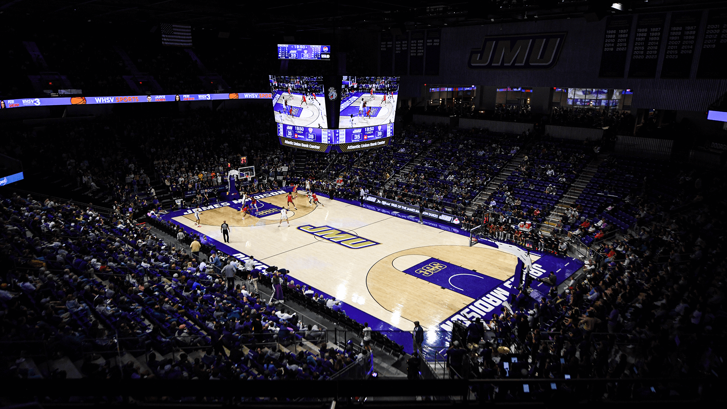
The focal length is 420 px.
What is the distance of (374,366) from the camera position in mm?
11883

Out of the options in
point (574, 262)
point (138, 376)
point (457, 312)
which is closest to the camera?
point (138, 376)

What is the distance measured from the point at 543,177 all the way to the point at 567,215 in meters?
4.40

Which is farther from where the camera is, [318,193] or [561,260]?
[318,193]

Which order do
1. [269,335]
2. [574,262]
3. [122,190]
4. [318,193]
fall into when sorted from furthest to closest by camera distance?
[318,193]
[122,190]
[574,262]
[269,335]

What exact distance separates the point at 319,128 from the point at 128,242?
995 centimetres

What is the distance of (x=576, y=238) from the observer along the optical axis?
2033 cm

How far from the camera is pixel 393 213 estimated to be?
27.3 meters

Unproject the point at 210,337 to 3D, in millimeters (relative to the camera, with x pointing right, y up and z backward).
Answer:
(-3808, -3327, -10531)

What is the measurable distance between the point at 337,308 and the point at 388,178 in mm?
17848

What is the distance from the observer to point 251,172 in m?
31.2

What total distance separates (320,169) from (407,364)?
25.8m

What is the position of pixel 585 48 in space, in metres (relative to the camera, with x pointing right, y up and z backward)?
(14.22, 9.99, -27.02)

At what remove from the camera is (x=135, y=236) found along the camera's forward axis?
18.6 m

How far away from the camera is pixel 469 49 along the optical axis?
3228 cm

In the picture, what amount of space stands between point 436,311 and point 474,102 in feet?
88.6

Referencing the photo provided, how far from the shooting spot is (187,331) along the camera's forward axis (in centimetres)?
1049

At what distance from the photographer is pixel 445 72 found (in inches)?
1341

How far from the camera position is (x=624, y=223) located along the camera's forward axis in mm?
19594

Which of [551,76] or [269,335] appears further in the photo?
[551,76]

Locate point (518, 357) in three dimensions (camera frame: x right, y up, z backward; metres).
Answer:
(3.80, -3.76, -10.37)

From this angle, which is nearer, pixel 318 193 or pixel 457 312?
pixel 457 312

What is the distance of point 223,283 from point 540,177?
64.5 feet
